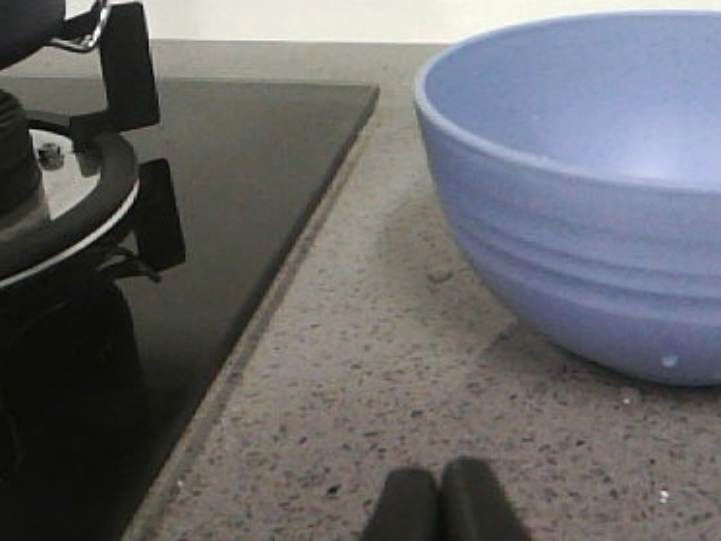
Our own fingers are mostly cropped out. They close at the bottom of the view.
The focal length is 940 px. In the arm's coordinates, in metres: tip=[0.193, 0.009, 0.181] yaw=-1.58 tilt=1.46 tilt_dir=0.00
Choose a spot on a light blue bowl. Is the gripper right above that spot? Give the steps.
Light blue bowl: at (706, 198)
Where the gripper would land: below the image
Offset right in the image ≈ 0.050 m
Offset up in the image ≈ 0.078 m
Image right, in the arm's axes = (cos(yaw), sin(yaw)) = (cos(-1.58), sin(-1.58)) = (-0.009, -1.000)
Image up, in the arm's axes = (-sin(yaw), cos(yaw)) = (1.000, -0.009)
Move = offset right × image right + offset up × image up = 0.050 × (-0.009, -1.000) + 0.078 × (1.000, -0.009) = (0.078, -0.051) m
Target = tip + move = (0.193, 0.009) + (0.078, -0.051) = (0.271, -0.042) m
Length of the move = √(0.078² + (-0.051)²) = 0.093 m
Lined up (within 0.02 m)? 0.093 ≥ 0.02, so no
